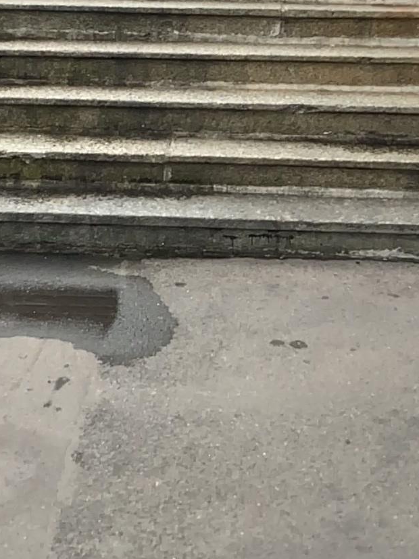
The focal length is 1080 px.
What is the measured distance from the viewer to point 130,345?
3.39 m

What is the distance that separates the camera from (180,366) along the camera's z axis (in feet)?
10.8

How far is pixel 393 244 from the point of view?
435 centimetres

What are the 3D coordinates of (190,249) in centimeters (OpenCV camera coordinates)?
(-7, -12, 428)

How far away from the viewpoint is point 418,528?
8.29ft

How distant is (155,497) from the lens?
262cm

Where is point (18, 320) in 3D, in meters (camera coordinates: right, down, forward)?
(-0.63, 0.13, 3.60)

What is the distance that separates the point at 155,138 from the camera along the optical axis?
4.78 metres

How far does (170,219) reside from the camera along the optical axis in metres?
4.26

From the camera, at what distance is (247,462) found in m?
2.79

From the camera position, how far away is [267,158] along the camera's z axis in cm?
456
